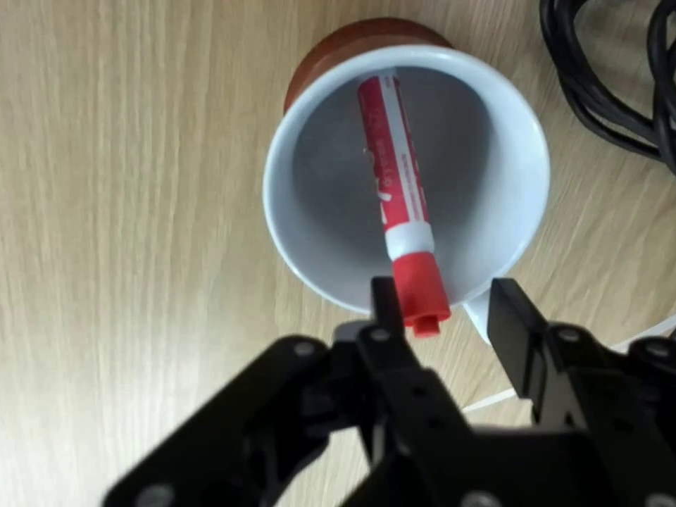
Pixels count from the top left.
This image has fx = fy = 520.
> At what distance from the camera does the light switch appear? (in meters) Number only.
Not visible
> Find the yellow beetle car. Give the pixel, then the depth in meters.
Not visible
